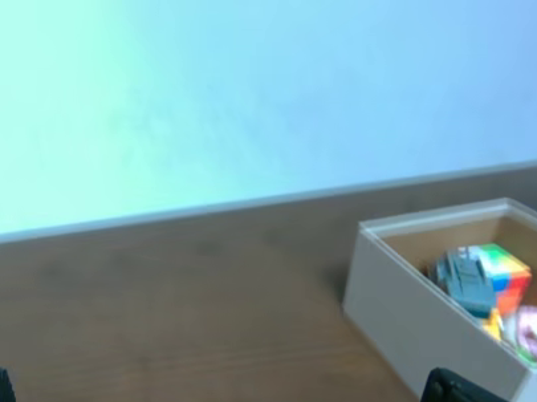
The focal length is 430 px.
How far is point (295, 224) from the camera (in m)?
0.62
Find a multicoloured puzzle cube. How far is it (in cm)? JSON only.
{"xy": [508, 272], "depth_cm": 42.9}
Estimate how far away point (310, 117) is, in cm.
61.8
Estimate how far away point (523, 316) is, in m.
0.37
